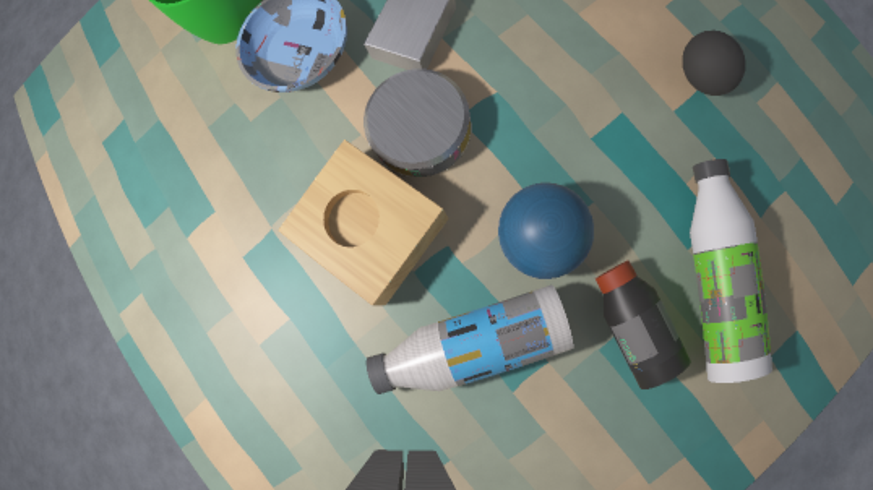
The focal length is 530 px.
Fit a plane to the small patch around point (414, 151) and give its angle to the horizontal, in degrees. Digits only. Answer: 0
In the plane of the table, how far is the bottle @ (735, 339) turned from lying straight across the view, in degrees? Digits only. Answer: 84
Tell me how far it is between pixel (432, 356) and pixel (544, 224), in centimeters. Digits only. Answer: 12.0
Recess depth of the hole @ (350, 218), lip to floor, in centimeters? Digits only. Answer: 1.3
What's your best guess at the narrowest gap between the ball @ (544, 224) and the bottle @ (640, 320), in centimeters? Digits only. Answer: 1.8
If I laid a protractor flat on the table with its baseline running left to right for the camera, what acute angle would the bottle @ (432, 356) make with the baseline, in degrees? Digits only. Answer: 18
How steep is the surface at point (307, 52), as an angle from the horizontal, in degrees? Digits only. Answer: 0
